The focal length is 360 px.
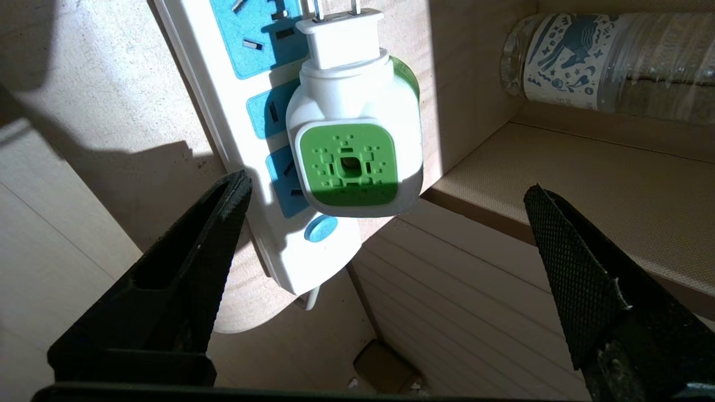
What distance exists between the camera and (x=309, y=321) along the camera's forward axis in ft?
4.128

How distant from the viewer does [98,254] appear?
73.8 cm

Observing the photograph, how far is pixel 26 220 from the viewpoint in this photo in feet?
2.119

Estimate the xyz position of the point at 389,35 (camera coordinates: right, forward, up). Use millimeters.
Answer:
(16, 194, 91)

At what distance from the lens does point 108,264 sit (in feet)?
2.482

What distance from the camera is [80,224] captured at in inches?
27.56

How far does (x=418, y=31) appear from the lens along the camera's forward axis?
0.208 meters

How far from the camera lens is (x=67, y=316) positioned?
29.67 inches

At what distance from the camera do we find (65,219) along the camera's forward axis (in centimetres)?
68.1

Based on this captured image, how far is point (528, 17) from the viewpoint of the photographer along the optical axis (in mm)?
273
